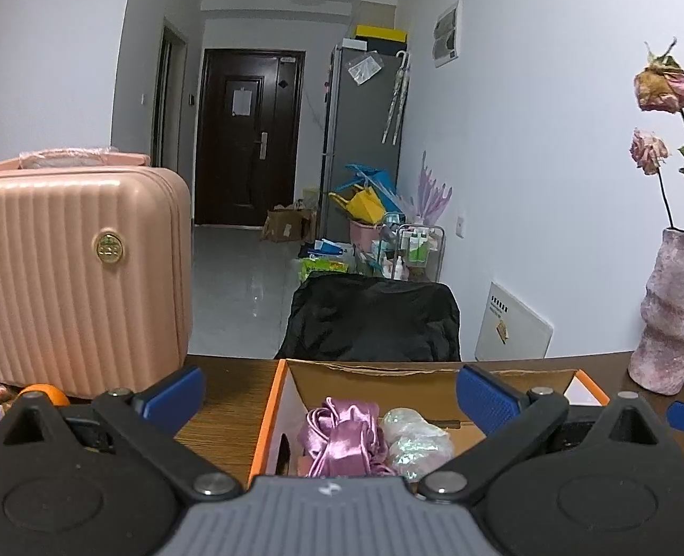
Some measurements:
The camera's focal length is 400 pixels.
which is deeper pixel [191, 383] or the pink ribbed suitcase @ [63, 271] pink ribbed suitcase @ [63, 271]
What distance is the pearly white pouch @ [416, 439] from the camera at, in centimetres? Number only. 30.1
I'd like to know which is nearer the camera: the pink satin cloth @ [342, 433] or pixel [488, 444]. pixel [488, 444]
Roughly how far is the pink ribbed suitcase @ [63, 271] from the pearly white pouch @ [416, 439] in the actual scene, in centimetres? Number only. 33.7
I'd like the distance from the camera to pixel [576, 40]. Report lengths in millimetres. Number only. 886
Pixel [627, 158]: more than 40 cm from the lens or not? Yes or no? yes
